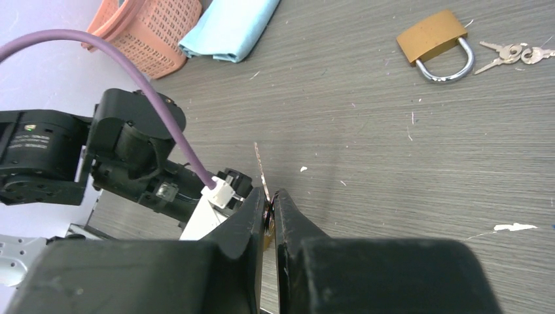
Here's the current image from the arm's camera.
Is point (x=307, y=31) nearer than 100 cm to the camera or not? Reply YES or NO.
YES
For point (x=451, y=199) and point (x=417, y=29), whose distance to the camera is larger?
point (x=417, y=29)
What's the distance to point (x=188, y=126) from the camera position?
61.1 cm
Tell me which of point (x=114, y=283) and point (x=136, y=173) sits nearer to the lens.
point (x=114, y=283)
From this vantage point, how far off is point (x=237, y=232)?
8.5 cm
